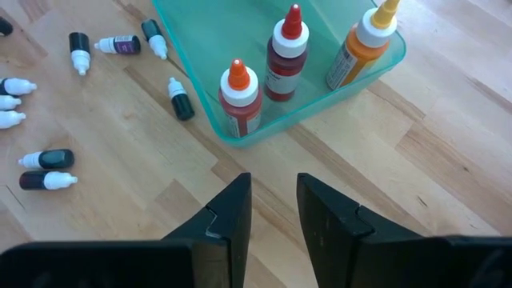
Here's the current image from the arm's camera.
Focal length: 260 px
[request] How distant is the red-capped bottle at x=286, y=46 from the gripper fingertips? [cm]
[reply] 13
[request] Does the hand's line of travel pass the translucent teal bin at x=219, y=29 at a distance of 4 cm or less? True or false?
[reply] False
[request] The orange cap at x=238, y=80, left of the hand or right of it?
[reply] left
[request] In the image seen by the wrist camera, must the arm shift upward or downward to aim at the orange cap at x=238, y=80?
[reply] up
